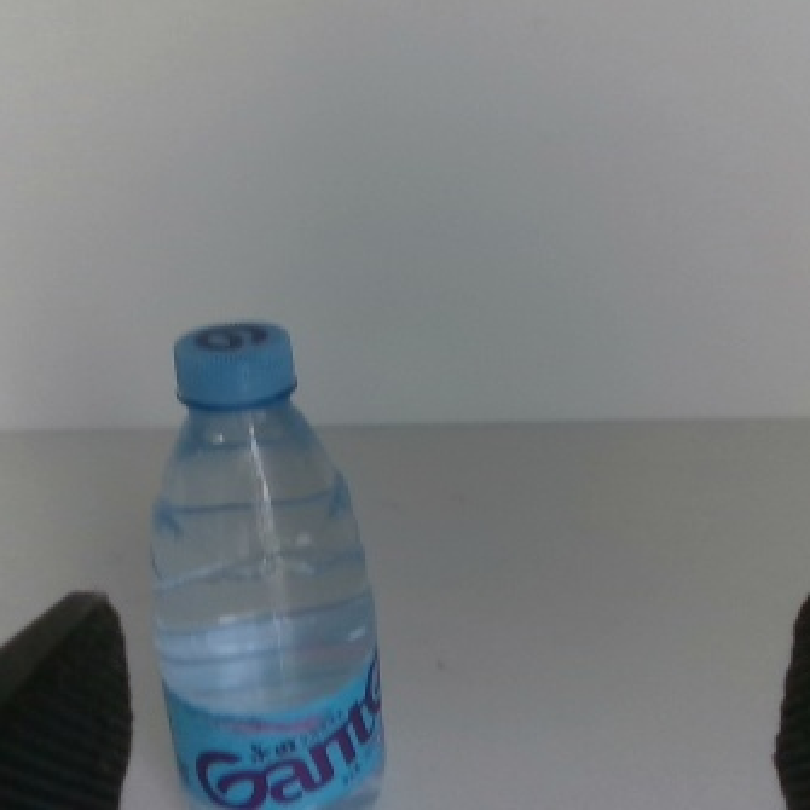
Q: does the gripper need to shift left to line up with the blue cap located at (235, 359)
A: yes
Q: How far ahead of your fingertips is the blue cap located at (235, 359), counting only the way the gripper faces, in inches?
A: 7.2 in
